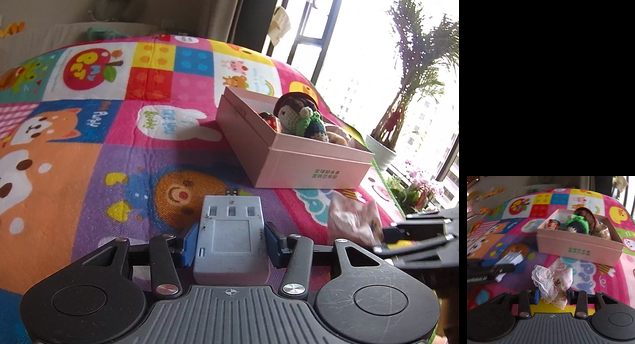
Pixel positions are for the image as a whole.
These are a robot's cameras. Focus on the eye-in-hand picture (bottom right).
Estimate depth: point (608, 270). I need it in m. 0.197 m
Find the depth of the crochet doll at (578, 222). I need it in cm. 20.3 cm
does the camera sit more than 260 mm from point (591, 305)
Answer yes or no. no
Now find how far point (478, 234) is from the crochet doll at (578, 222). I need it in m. 0.539 m
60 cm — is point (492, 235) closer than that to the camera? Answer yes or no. yes
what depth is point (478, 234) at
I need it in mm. 427 mm
